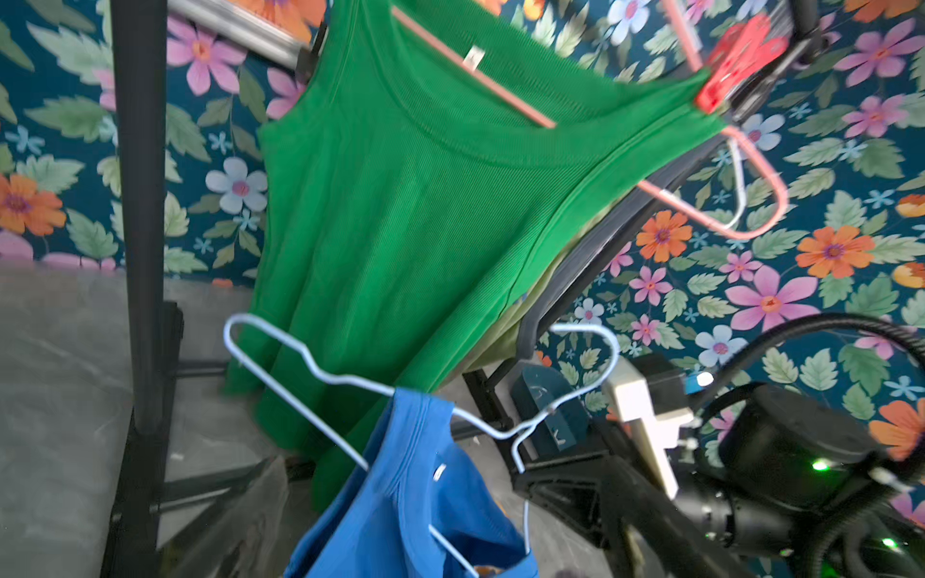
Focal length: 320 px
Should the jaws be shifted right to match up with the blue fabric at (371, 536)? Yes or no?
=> No
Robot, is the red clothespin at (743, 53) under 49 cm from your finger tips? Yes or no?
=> Yes
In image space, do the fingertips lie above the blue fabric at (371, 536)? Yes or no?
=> Yes
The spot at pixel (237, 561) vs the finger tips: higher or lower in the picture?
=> Lower
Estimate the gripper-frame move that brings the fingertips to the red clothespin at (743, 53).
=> Right 0.17 m, then up 0.12 m, then forward 0.16 m
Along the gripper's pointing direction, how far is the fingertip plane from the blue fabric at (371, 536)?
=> 0.08 m
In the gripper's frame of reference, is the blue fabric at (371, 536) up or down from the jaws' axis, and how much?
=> Down 0.18 m
